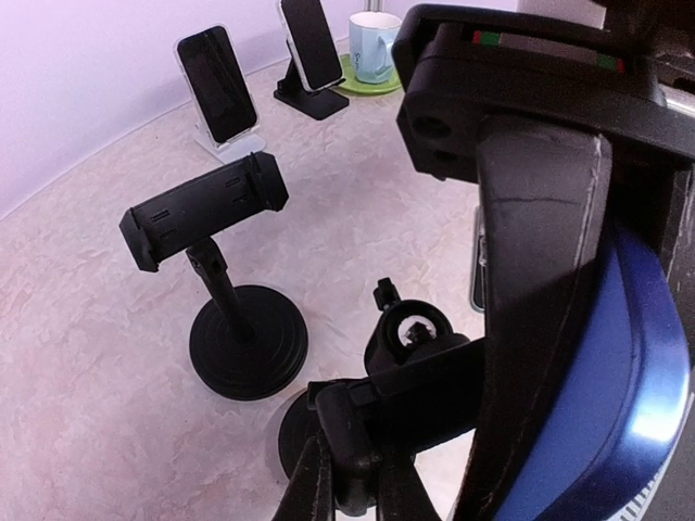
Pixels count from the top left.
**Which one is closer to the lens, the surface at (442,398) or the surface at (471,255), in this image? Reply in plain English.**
The nearer one is the surface at (442,398).

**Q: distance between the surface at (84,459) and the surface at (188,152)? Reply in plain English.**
It comes to 416 mm.

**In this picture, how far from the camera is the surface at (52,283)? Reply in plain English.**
373 mm from the camera.

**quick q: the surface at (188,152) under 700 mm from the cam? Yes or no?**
Yes

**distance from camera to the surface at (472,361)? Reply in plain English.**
93 mm, roughly.

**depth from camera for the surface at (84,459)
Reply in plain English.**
Roughly 267 mm from the viewpoint.

